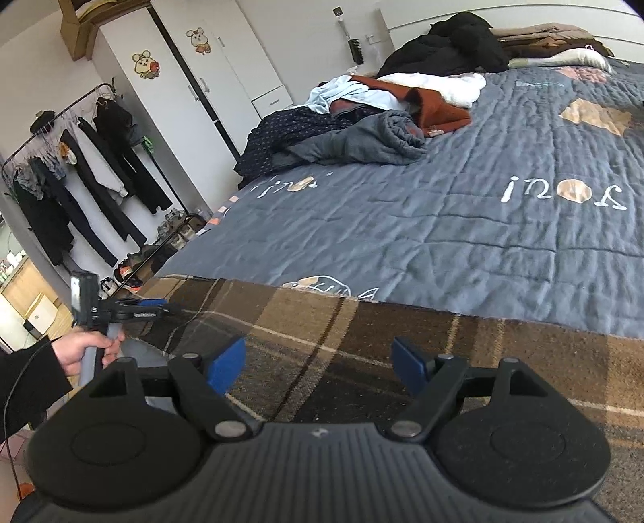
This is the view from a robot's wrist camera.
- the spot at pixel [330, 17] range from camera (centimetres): 151.7
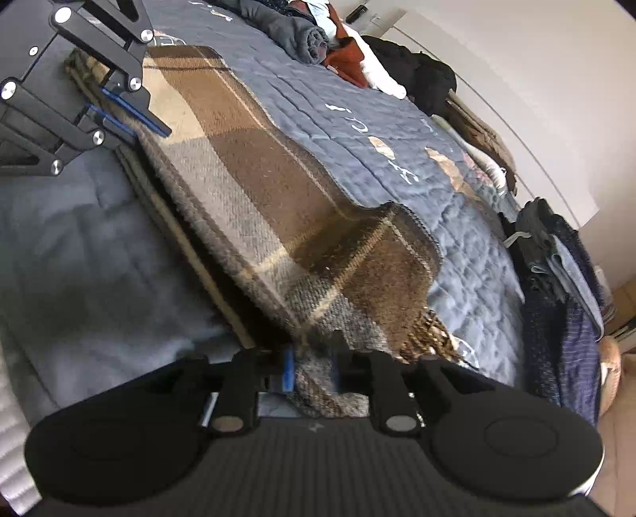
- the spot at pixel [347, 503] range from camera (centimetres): 3.6
